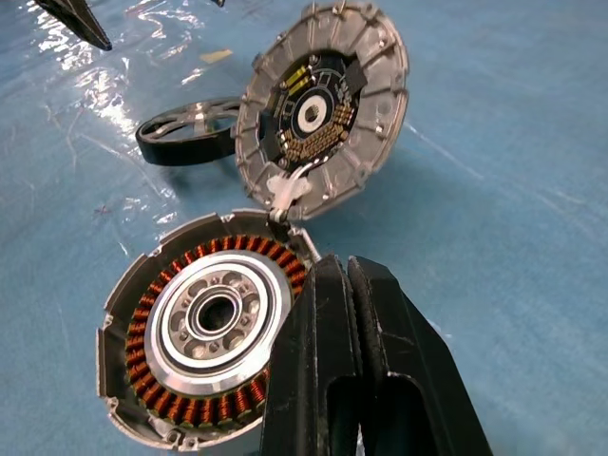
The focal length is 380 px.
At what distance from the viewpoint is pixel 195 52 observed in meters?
0.369

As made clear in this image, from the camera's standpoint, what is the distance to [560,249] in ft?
0.513

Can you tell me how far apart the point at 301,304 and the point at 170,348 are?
0.084 metres

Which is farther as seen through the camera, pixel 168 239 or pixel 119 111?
pixel 119 111

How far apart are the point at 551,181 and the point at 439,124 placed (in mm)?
70

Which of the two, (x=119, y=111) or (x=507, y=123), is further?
(x=119, y=111)

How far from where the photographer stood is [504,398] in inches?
5.11

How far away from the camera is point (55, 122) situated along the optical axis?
34.4 cm

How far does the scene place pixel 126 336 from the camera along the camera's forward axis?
156 millimetres

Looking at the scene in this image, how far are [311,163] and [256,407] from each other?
0.311ft

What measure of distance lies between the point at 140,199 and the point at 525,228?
21.8 cm

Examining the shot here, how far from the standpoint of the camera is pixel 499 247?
164mm

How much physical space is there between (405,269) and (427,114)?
0.112 meters

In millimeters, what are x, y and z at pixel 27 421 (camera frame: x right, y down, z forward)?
(-117, 83, 165)

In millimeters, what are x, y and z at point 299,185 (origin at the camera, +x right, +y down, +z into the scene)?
(1, -19, 157)

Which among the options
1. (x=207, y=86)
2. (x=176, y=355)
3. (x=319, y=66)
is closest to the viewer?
(x=176, y=355)

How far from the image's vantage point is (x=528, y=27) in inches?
10.10

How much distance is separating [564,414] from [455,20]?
0.276 metres

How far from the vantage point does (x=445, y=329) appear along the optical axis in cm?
14.9

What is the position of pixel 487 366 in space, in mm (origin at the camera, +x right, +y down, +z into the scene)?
(70, 49, 137)

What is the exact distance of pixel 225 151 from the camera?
22.0 centimetres

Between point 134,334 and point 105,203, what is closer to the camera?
point 134,334

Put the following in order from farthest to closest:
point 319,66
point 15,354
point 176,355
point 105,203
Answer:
point 105,203 > point 15,354 > point 319,66 > point 176,355
